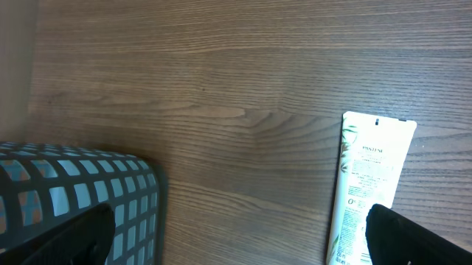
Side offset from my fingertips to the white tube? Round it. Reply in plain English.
Something like 17 cm right.
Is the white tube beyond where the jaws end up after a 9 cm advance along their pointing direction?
yep
